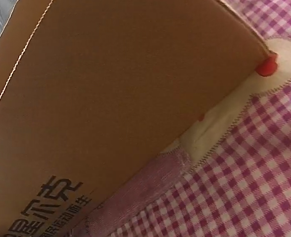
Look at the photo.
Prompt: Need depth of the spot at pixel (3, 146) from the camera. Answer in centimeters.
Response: Maybe 16.7 cm.

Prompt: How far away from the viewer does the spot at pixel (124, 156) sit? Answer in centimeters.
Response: 19.7 cm, roughly.

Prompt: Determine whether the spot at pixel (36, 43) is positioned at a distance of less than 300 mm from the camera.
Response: Yes

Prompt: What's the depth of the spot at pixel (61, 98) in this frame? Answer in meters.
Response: About 0.152 m from the camera.

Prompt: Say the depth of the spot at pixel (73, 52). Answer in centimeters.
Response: The spot at pixel (73, 52) sits about 13.4 cm away.

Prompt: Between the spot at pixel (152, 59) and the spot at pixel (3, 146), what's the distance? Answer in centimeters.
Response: It's about 9.6 cm.

